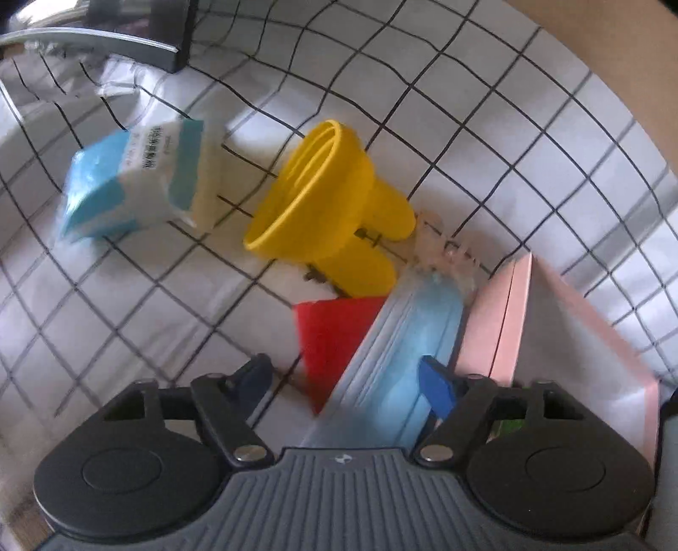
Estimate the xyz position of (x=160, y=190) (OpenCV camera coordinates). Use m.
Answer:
(-0.098, -0.047, 0.142)

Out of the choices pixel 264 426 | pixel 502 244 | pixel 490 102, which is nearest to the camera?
pixel 264 426

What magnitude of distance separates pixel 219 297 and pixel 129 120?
6.67 inches

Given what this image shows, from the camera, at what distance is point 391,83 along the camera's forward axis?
6.98 inches

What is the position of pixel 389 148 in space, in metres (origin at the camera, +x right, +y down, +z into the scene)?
(0.029, -0.085, 0.193)

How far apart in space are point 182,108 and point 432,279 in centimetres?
21.2

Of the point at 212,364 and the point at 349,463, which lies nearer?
the point at 349,463

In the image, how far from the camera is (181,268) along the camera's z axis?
17.0 centimetres

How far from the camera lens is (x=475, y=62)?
16.4cm

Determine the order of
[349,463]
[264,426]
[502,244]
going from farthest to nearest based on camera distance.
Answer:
[502,244] > [264,426] > [349,463]

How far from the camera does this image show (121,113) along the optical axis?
182 millimetres

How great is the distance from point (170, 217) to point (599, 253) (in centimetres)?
30.3

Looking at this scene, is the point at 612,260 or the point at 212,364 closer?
the point at 212,364

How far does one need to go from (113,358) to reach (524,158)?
28.9 cm

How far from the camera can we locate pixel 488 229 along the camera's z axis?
0.22 m

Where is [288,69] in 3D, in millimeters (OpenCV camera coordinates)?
(-41, -150, 188)

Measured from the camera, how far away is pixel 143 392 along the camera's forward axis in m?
0.07

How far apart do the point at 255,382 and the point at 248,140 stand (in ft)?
0.55

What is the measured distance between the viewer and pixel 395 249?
0.19m

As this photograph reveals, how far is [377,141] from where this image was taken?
0.623ft

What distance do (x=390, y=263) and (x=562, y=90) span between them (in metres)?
0.17

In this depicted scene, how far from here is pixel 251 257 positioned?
0.19 metres
